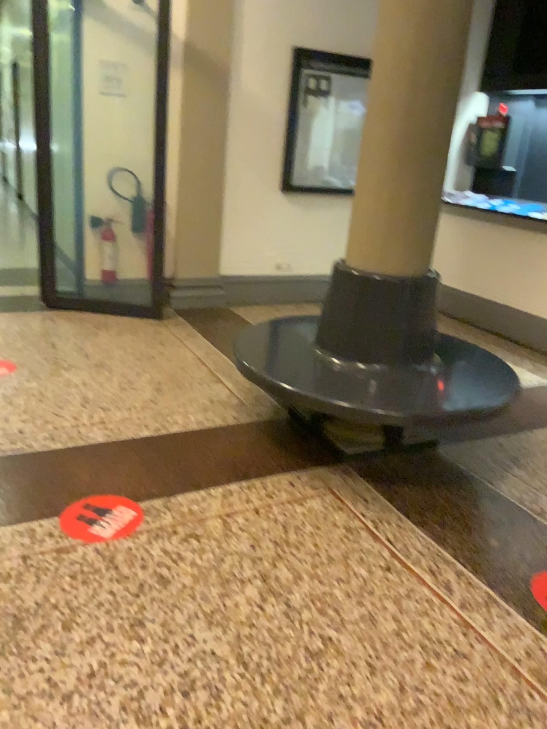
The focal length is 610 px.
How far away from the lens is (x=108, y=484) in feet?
8.12

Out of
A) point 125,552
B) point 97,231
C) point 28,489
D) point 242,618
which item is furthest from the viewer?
point 97,231

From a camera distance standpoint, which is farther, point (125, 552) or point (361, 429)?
point (361, 429)

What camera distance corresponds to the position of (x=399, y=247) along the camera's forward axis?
2.63m

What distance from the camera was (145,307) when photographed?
4762 millimetres

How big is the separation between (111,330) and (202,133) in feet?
5.85

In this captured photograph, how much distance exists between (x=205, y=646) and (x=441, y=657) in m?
0.68

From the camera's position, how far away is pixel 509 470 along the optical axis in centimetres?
292

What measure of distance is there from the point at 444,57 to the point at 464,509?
6.01 ft

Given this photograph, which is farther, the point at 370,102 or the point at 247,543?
the point at 370,102

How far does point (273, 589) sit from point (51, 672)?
698 mm

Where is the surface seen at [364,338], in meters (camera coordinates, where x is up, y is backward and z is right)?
(0.08, -2.73, 0.41)

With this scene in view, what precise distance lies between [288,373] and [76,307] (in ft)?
8.89

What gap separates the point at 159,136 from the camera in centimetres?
429

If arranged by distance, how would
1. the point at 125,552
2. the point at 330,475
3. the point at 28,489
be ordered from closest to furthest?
the point at 125,552
the point at 28,489
the point at 330,475

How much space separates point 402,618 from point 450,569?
35 centimetres

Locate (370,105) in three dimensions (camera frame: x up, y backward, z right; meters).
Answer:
(1.05, -2.53, 0.41)

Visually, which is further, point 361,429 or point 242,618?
point 361,429

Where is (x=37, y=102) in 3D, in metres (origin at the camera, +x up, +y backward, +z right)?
(1.78, -4.27, -1.65)

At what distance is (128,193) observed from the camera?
474 centimetres

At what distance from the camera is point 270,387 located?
257 centimetres

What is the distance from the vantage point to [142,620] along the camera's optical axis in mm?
1795

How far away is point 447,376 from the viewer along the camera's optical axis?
2.78m
